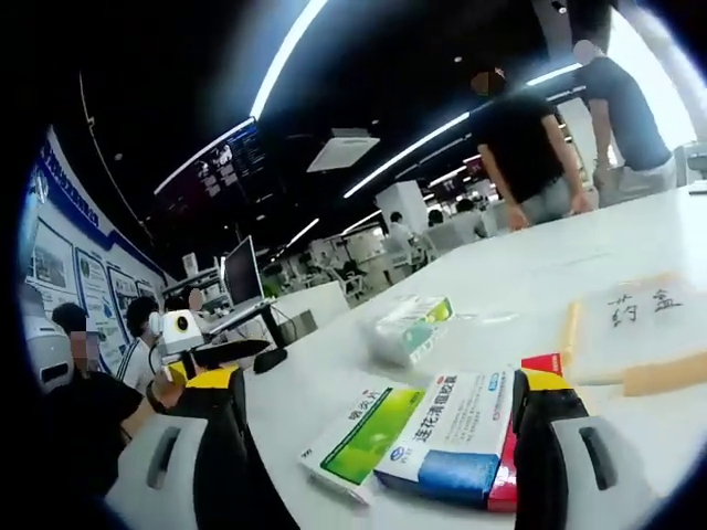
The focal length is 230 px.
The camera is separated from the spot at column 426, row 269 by 970 millimetres.
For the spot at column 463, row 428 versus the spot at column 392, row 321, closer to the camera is the spot at column 463, row 428.
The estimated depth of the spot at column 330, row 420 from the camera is 241 millimetres.
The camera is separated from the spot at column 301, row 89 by 1935 millimetres.
